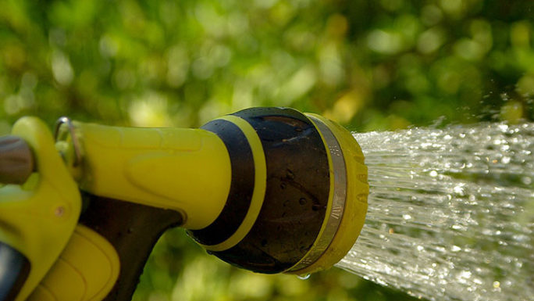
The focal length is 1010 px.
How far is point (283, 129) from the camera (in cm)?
35.8
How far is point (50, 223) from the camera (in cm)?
30.8
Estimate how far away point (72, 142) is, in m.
0.316
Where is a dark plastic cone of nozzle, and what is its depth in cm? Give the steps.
Pixel: (283, 191)
Edge pixels: (259, 270), (300, 112)
Apparent span = sqrt((300 - 259)**2 + (270 - 112)**2) = 163 px
Real span ~ 5.7 cm
Depth = focal length * real span / apparent span = 1010 * 5.7 / 163 = 35.3 cm
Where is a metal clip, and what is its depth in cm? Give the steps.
Pixel: (72, 135)
Edge pixels: (60, 117), (80, 163)
Apparent span = sqrt((80 - 60)**2 + (163 - 117)**2) = 50 px
Real span ~ 1.6 cm
Depth = focal length * real span / apparent span = 1010 * 1.6 / 50 = 32.3 cm
